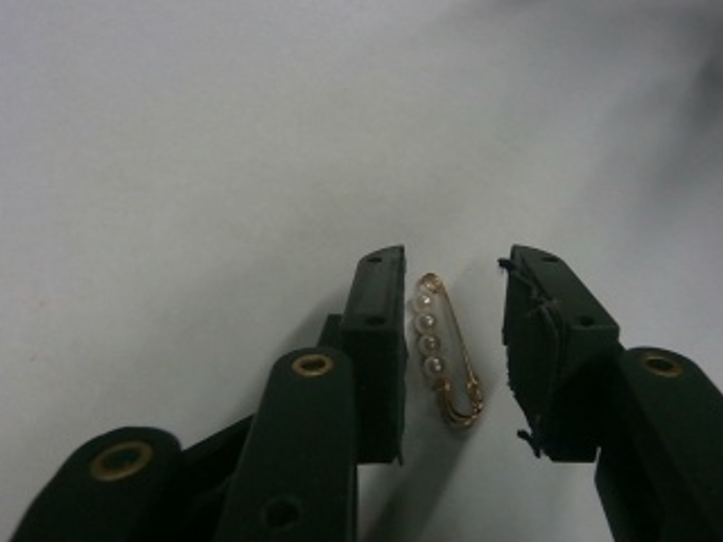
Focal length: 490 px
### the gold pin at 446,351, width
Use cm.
The gold pin at 446,351: about 1.2 centimetres.

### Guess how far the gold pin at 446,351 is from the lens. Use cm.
Close to 12.0 centimetres.

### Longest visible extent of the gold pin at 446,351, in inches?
Maybe 1.5 inches.

